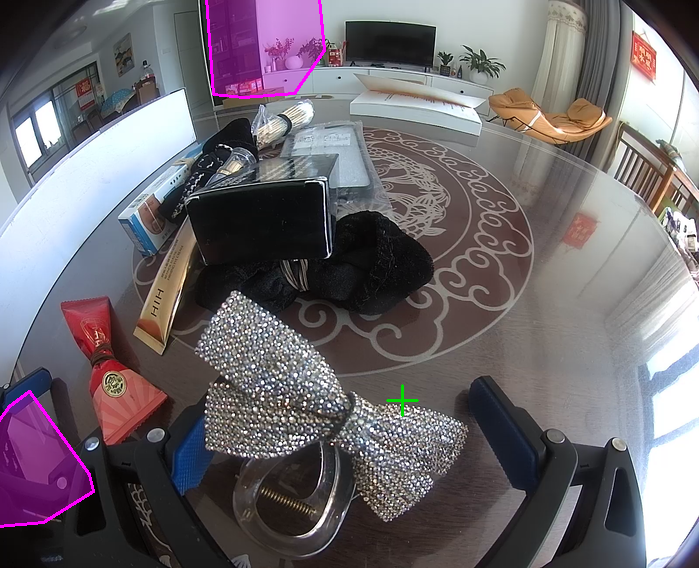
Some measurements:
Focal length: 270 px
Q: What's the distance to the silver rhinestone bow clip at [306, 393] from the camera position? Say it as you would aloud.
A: Seven centimetres
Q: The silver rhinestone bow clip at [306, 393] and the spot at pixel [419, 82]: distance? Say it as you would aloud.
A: Two hundred eighty-three centimetres
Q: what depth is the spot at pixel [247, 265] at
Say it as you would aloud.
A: Eleven centimetres
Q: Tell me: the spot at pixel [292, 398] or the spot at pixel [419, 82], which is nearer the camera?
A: The spot at pixel [292, 398]
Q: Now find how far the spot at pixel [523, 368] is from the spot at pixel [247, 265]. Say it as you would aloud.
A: Fourteen centimetres
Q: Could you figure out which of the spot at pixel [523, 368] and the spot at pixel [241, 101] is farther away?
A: The spot at pixel [241, 101]
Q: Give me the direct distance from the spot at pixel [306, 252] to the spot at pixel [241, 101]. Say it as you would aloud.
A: Three hundred sixteen centimetres
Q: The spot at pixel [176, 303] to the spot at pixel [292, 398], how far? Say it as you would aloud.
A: Eleven centimetres
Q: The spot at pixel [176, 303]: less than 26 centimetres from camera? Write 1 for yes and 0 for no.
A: 1
